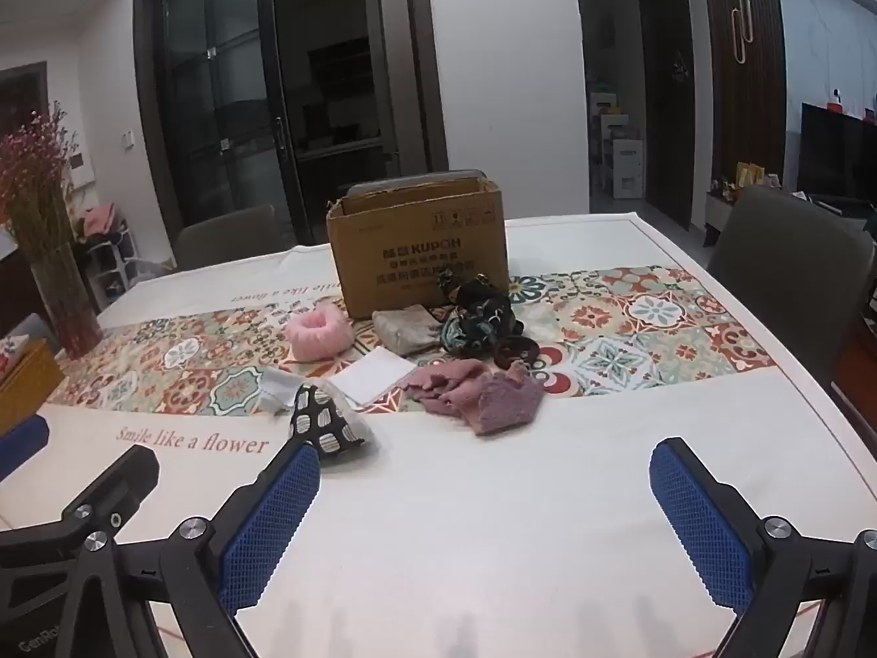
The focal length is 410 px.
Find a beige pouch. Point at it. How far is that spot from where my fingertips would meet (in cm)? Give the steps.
Where the fingertips would meet: at (487, 435), depth ≈ 12.9 cm
Beige pouch: at (409, 329), depth ≈ 48.9 cm
Forward = object depth - fingertip depth = 48.9 - 12.9 = 36.0 cm
Right of the fingertips ≈ -9.2 cm
Down from the fingertips ≈ -2.9 cm
Total distance = sqrt(forward^2 + right^2 + down^2) = sqrt(36.0^2 + (-9.2)^2 + (-2.9)^2) = 37.3 cm
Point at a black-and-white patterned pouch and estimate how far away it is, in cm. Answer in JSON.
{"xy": [325, 420], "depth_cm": 32.9}
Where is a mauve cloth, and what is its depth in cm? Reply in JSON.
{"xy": [485, 394], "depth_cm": 36.2}
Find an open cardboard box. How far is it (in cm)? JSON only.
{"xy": [421, 249], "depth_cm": 51.9}
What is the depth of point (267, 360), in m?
0.492
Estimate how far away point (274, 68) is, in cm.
138.6
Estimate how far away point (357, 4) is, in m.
2.652
